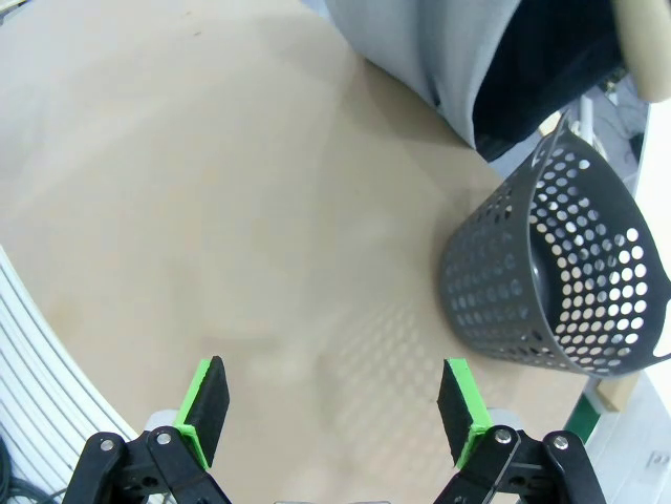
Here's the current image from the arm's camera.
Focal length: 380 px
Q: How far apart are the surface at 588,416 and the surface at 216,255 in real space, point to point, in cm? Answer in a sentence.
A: I get 161.2cm.
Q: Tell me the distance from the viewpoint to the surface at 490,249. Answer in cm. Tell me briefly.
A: Depth: 34.2cm.
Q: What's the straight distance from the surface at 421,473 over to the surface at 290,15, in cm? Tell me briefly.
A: Estimated: 69.2cm.
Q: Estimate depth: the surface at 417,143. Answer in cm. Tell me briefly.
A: 51.7cm.
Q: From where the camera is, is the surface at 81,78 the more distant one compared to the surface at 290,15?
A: No
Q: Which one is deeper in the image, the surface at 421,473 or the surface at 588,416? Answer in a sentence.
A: The surface at 588,416 is further away.
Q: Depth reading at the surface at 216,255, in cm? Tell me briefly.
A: 41.4cm or so.
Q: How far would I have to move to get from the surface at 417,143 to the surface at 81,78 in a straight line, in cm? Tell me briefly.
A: About 50.6cm.
